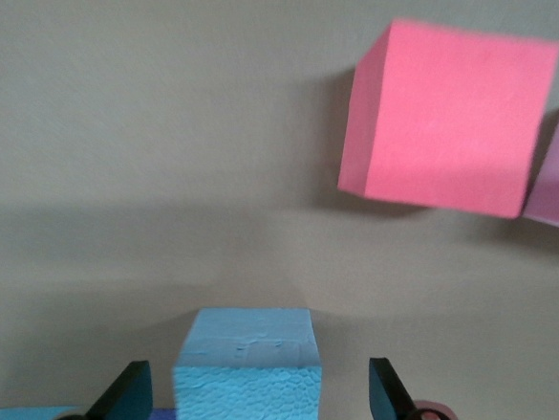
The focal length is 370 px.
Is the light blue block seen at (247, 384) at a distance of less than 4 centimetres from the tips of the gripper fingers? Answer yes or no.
yes
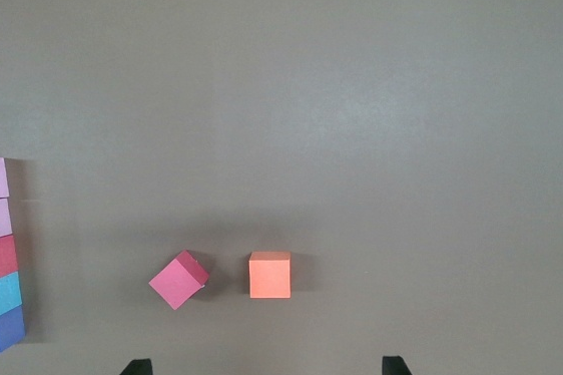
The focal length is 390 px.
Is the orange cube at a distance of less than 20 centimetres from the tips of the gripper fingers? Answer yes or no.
no
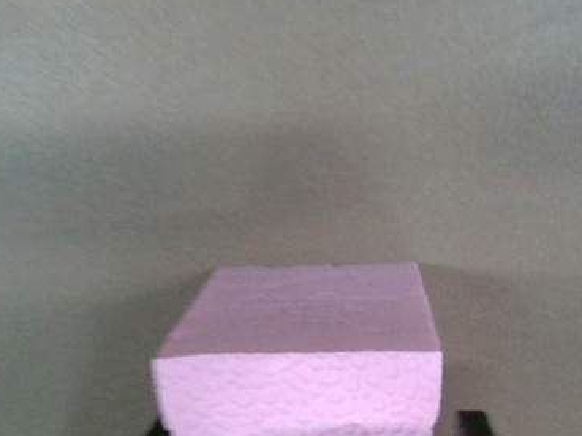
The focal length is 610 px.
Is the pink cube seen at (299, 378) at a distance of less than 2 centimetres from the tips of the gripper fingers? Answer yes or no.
no
